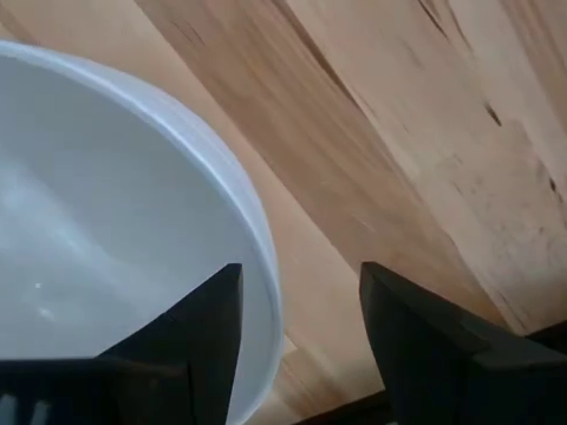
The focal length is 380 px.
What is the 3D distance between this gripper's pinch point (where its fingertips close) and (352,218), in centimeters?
6.9

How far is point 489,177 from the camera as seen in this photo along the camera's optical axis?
156 mm

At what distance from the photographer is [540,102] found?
0.14m

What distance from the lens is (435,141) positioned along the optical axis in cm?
15.2

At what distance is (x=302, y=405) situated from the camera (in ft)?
0.77

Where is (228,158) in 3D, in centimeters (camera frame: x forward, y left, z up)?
(15.4, 2.2, 2.2)

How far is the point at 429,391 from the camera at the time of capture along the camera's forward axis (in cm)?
7.0

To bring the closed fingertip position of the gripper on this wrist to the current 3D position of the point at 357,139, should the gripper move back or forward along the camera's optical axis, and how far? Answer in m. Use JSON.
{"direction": "forward", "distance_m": 0.046}

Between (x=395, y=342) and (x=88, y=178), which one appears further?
(x=88, y=178)

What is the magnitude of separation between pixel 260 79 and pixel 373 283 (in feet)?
0.31

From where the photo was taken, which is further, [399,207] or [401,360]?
[399,207]

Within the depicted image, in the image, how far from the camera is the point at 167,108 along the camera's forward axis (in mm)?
143

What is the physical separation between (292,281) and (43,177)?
0.405ft

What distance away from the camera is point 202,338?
0.07 m

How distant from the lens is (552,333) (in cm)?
18.3

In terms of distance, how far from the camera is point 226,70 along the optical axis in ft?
0.49

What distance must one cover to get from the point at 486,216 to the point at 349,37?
0.306ft

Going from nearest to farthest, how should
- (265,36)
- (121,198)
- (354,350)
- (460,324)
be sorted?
(460,324), (265,36), (121,198), (354,350)

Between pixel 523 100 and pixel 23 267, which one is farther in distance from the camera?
pixel 23 267

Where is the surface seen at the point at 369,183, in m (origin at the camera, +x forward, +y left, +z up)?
(0.164, -0.036, 0.012)

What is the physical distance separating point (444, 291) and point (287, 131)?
10.6 centimetres

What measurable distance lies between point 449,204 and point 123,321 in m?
0.16

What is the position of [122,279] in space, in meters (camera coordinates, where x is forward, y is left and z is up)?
(0.182, 0.078, -0.032)

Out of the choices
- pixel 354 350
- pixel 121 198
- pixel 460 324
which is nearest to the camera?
pixel 460 324

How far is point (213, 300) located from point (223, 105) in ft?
0.33

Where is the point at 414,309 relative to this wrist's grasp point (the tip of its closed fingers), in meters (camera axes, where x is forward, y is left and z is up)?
(-0.034, -0.019, 0.000)

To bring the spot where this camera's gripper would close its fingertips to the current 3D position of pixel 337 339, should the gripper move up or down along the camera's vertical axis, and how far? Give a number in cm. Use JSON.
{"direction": "down", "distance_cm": 4.9}
